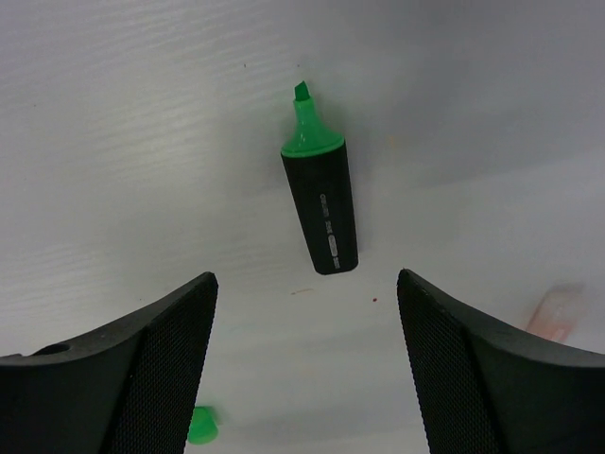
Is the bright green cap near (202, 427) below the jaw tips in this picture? Yes.
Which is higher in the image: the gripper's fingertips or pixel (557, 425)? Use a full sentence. In the image, the gripper's fingertips appear higher than pixel (557, 425).
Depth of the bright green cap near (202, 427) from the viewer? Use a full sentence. From the look of it, the bright green cap near (202, 427) is 29.6 cm from the camera.
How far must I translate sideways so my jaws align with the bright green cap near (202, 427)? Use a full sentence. In the left-right direction, the bright green cap near (202, 427) is displaced from the claw by 8.3 cm to the left.
